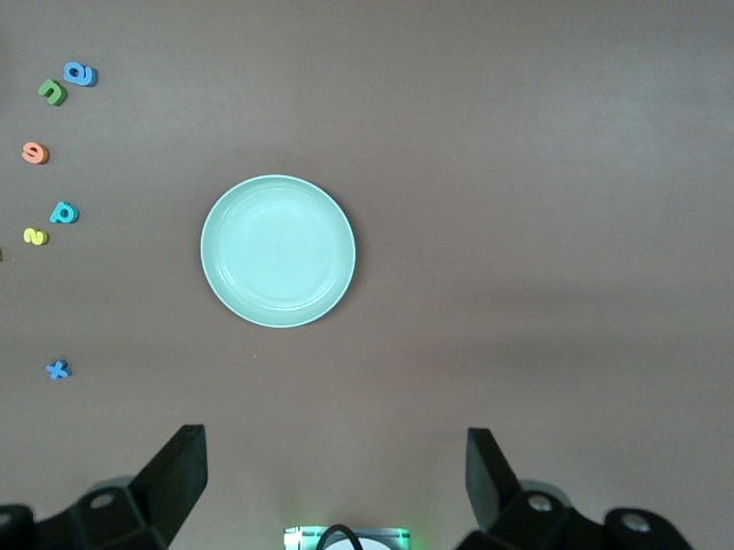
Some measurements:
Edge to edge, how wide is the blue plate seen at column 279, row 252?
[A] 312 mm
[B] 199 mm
B
